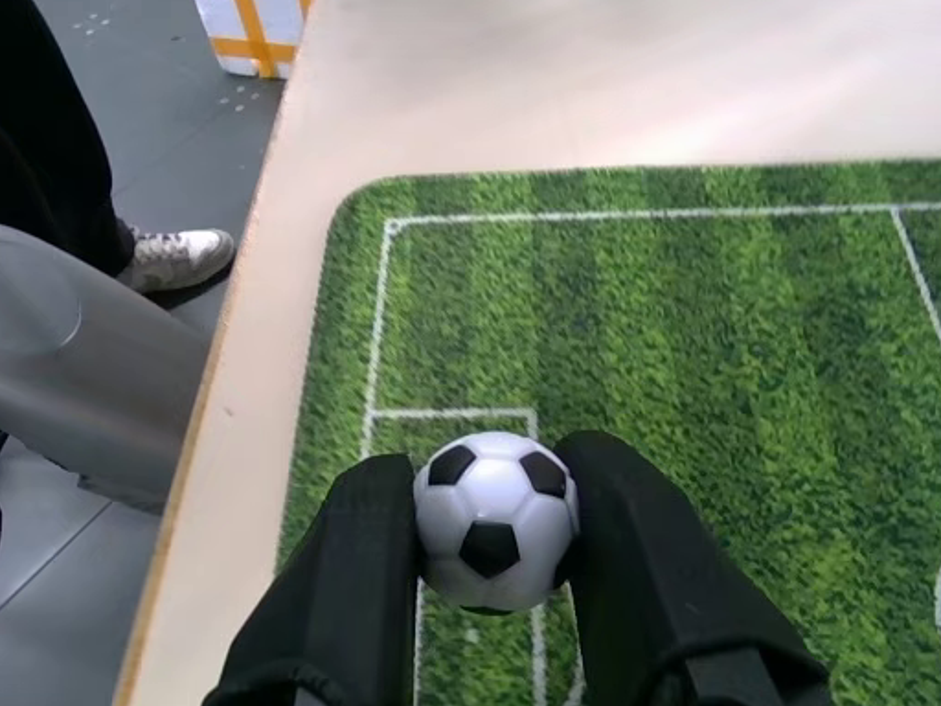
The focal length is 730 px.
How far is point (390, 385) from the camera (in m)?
0.14
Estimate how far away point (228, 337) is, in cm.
14.8
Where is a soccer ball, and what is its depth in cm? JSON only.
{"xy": [495, 495], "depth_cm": 8.2}
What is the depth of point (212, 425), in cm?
13.8
